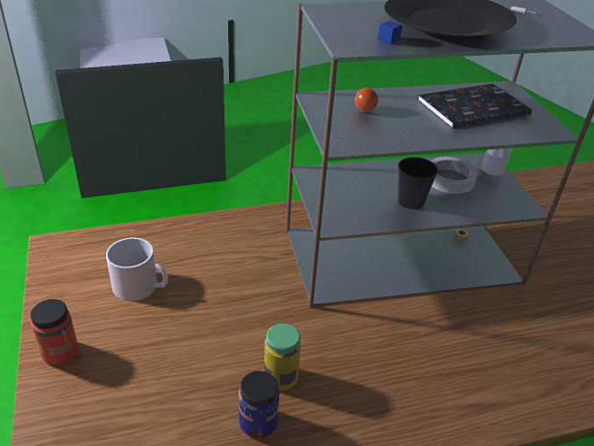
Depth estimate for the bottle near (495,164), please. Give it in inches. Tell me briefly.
The bottle near (495,164) appears at a camera distance of 48.5 in.
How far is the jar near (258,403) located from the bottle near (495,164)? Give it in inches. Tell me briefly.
Measured in 3D, the distance from the jar near (258,403) to the bottle near (495,164) is 27.2 in.
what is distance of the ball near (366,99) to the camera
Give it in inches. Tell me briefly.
The ball near (366,99) sits 42.5 in from the camera.
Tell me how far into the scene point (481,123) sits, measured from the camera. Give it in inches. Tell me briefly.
Point (481,123) appears at a camera distance of 43.0 in.
